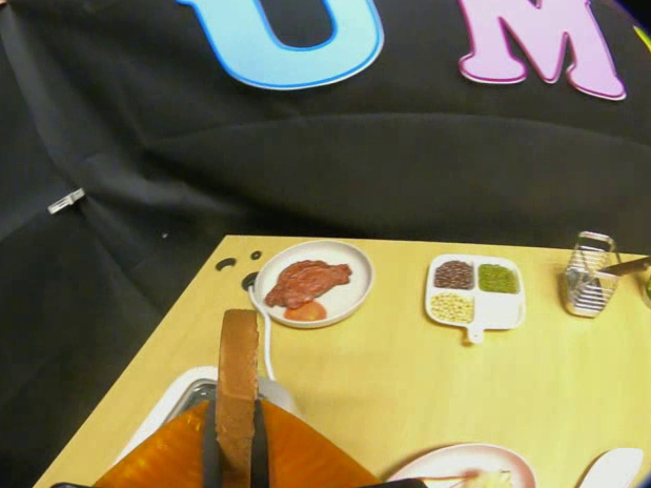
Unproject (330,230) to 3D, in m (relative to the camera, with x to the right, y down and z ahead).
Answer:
(0.013, -0.033, 0.765)

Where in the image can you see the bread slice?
(237, 391)

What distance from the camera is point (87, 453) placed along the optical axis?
328 millimetres

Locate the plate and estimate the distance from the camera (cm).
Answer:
[466,460], 29.2 cm

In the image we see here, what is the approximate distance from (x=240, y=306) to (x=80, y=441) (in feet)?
1.298

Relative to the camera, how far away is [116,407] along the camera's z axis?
0.410 metres

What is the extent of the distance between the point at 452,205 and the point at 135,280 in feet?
2.862

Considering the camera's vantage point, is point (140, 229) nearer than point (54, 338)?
No

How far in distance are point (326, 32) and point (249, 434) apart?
2.004ft

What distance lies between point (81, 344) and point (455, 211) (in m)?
0.979

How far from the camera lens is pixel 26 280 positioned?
0.578 meters

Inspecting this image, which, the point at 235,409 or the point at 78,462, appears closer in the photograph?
the point at 235,409

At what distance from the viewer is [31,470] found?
0.460 m

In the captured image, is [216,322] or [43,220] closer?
[216,322]

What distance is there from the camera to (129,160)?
0.728m

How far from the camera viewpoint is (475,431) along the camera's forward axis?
338mm

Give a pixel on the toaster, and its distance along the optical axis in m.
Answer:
[188, 397], 0.266 m

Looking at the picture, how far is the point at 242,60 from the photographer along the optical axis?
0.532 metres

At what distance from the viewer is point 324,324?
51.5cm

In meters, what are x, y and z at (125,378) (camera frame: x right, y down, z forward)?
(-0.323, 0.259, 0.463)
